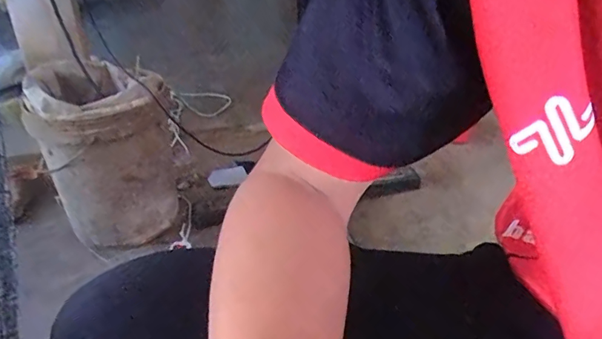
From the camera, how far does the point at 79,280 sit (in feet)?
3.612

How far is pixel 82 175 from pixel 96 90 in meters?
0.279

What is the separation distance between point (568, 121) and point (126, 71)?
48.10 inches

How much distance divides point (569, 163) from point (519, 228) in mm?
218

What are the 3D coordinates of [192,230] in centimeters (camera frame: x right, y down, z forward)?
(-26.3, 14.8, 118.2)

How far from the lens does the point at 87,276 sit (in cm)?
112.2

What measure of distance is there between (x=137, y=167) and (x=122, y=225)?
156 millimetres

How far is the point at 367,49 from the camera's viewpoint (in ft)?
0.864

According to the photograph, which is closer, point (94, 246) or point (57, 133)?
point (57, 133)

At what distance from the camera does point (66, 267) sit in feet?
3.519

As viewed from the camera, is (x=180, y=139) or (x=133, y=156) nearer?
(x=133, y=156)

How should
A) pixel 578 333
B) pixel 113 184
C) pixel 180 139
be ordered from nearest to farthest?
pixel 578 333 < pixel 113 184 < pixel 180 139

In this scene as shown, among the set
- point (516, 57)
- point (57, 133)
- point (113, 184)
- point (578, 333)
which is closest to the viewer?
point (516, 57)

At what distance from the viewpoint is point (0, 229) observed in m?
0.674

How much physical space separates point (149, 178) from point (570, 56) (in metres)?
1.031

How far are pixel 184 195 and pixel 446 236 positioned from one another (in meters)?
0.678

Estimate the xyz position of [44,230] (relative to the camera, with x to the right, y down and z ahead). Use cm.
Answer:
(-69.4, 16.5, 131.3)

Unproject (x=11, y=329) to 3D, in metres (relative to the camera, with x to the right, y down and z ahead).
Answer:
(-0.355, 0.196, 0.596)

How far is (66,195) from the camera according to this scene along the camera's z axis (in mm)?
996

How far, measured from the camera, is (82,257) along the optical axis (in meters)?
1.103

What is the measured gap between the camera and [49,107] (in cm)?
98.7

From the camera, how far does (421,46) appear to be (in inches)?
9.77

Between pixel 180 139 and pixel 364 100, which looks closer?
pixel 364 100
